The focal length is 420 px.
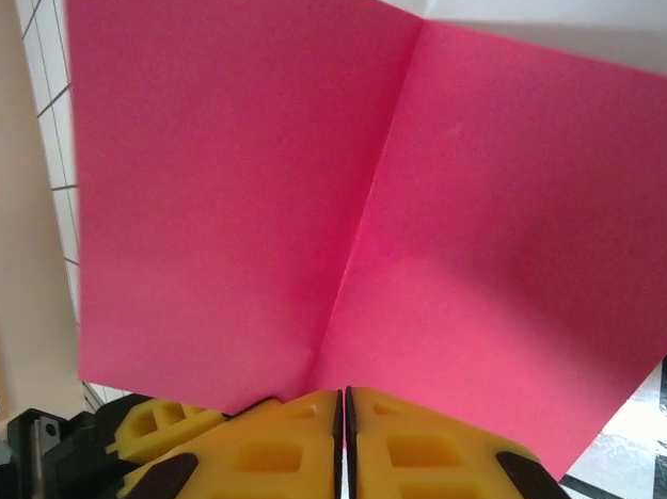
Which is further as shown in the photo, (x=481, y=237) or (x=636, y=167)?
(x=481, y=237)

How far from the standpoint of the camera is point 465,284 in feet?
0.408

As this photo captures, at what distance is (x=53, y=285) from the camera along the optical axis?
0.637 m

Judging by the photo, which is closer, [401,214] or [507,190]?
[507,190]

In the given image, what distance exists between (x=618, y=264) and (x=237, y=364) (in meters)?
0.125

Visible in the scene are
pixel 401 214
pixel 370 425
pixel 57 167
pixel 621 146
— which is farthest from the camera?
pixel 57 167

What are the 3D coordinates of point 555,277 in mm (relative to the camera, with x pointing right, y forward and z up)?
(56, 105, -7)

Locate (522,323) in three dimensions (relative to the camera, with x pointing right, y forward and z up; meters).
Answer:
(0.051, 0.112, -0.020)

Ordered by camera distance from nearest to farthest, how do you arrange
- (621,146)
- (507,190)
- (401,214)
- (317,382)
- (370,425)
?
1. (370,425)
2. (621,146)
3. (507,190)
4. (401,214)
5. (317,382)

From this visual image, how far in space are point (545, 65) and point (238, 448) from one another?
0.107 meters

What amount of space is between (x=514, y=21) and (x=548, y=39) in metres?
0.010

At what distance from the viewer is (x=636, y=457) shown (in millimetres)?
101

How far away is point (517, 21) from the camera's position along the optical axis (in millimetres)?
105

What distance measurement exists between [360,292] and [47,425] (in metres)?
0.147

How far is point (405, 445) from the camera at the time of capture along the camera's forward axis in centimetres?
7.0

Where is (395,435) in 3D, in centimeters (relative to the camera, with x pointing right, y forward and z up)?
(1.0, 6.9, -3.1)

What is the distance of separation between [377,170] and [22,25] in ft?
2.090

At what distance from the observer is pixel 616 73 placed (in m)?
0.091

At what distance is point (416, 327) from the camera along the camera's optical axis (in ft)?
0.459

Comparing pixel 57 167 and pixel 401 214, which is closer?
pixel 401 214

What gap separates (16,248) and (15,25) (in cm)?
31.1

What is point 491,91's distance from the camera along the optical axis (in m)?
0.112

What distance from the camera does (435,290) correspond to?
0.434ft
